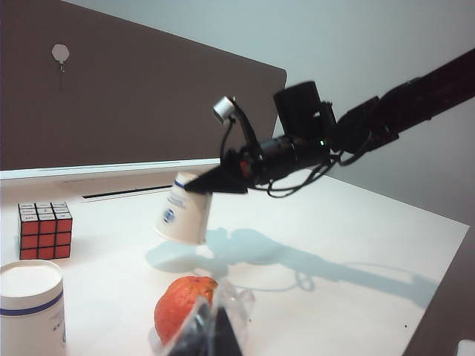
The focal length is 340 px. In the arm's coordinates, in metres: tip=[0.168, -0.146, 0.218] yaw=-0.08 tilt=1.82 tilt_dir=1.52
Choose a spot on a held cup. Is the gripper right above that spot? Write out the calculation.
Held cup: at (185, 214)
Going straight down, the gripper lands: below the image
Error right in the image ~ -0.053 m
Error up in the image ~ 0.339 m
Image right, in the arm's axes = (cos(yaw), sin(yaw)) = (cos(-0.08), sin(-0.08)) = (0.997, -0.080)
Image up, in the arm's axes = (-sin(yaw), cos(yaw)) = (0.080, 0.997)
Move = error right * image right + error up * image up = -0.053 * (0.997, -0.080) + 0.339 * (0.080, 0.997) = (-0.026, 0.342) m
Goal = tip + move = (0.168, -0.146) + (-0.026, 0.342) = (0.142, 0.196) m
Distance to move = sqrt((-0.026)**2 + 0.342**2) = 0.343 m
Lined up (within 0.02 m)? 0.343 >= 0.02, so no
